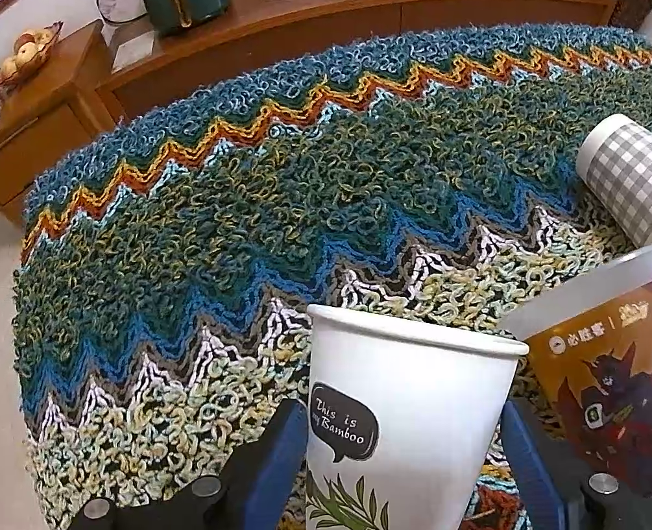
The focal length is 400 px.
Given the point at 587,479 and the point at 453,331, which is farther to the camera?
the point at 453,331

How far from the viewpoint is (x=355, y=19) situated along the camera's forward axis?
0.946 m

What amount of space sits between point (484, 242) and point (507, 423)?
12.6 centimetres

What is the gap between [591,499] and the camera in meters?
0.056

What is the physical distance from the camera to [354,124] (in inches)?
9.81

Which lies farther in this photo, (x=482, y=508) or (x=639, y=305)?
(x=482, y=508)

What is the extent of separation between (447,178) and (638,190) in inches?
4.33

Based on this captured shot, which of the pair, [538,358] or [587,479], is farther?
[538,358]

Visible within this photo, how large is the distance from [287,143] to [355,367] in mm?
186

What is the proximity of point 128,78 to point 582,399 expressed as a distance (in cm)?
116.1

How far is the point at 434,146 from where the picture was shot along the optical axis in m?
0.233

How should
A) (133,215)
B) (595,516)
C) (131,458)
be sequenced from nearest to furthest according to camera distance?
(595,516)
(131,458)
(133,215)

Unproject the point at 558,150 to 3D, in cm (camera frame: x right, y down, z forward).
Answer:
(15.1, -8.2, 22.7)

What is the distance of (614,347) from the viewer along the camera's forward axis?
0.103 metres

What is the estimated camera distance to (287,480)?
9.2 cm

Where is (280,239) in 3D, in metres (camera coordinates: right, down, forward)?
(-0.025, -0.014, 0.214)

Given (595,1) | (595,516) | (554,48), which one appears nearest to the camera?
(595,516)

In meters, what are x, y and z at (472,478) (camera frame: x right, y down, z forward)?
(0.041, 0.062, 0.098)

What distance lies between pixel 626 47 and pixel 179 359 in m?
0.490

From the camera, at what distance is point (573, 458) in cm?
7.1

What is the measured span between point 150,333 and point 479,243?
18.6 centimetres

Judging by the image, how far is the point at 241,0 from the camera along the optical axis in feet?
3.190

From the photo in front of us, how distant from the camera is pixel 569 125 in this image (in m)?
0.238
